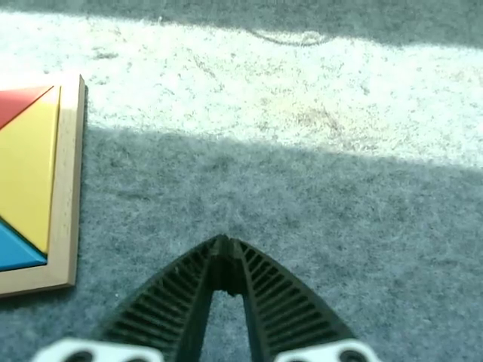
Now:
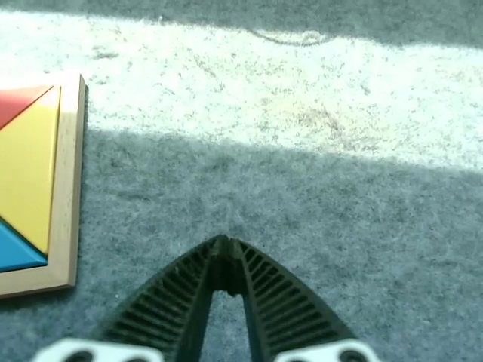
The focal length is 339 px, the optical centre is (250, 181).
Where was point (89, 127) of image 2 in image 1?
[89, 128]
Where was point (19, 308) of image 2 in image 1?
[18, 307]
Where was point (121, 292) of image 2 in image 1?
[120, 292]
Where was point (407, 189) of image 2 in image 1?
[406, 189]
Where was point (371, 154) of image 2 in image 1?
[371, 154]
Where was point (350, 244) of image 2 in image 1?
[350, 243]
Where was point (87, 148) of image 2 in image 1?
[87, 148]
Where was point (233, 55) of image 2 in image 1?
[233, 55]
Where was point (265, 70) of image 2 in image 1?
[264, 70]
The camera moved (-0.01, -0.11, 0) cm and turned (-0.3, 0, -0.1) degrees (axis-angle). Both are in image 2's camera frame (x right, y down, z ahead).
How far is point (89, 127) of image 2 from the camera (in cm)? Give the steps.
Same point in image 1: (89, 128)
Lens distortion: small
With the camera's turn undone = (89, 128) rotated by (0.3, 0, 0.1) degrees = (89, 126)
Disparity in y = 126 − 127 = -1 px, too small to triangulate
Depth ≈ 19.0 cm
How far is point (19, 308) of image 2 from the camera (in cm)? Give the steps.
Same point in image 1: (18, 307)
Lens distortion: small
With the camera's turn undone = (18, 307) rotated by (0.3, 0, 0.1) degrees = (18, 305)
Disparity in y = 305 − 308 = -3 px, too small to triangulate
Depth ≈ 14.9 cm
